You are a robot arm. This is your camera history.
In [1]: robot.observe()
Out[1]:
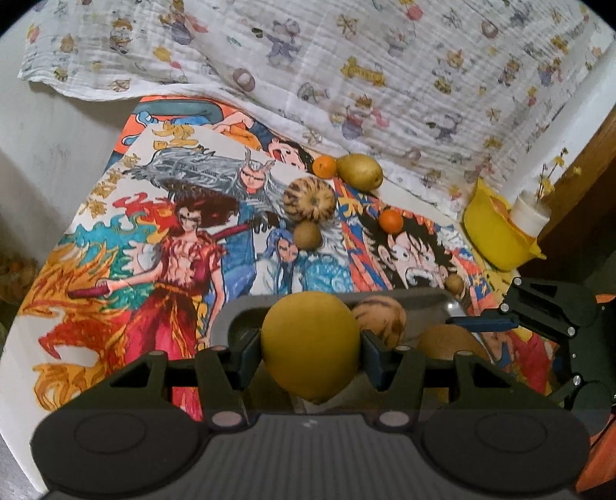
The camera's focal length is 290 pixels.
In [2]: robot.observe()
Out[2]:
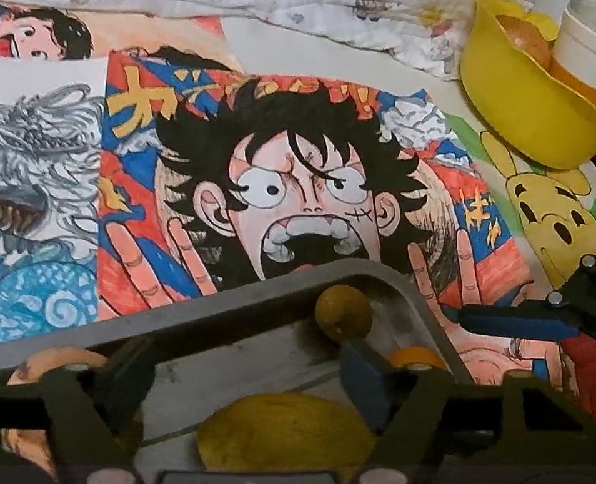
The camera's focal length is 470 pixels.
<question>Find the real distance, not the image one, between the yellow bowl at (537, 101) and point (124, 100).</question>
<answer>around 32.8 cm</answer>
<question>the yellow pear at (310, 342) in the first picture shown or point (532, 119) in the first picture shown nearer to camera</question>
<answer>the yellow pear at (310, 342) in the first picture shown</answer>
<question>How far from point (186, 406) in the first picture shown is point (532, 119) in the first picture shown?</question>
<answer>around 70.8 cm</answer>
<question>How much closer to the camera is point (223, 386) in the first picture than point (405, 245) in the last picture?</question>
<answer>21.3 cm</answer>
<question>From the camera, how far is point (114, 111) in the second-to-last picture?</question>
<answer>around 33.1 cm</answer>
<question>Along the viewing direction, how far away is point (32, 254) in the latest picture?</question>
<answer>around 19.4 cm</answer>
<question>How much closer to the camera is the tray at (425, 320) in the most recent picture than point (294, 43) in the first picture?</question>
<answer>5.2 cm</answer>
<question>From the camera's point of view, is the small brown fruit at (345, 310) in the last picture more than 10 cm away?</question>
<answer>yes</answer>
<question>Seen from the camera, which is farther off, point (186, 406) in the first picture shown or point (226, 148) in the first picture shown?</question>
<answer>point (226, 148) in the first picture shown</answer>
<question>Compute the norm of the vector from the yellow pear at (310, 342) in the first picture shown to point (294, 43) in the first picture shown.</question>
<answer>around 37.2 cm</answer>
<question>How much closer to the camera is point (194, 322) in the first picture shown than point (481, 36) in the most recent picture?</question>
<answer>20.1 cm</answer>
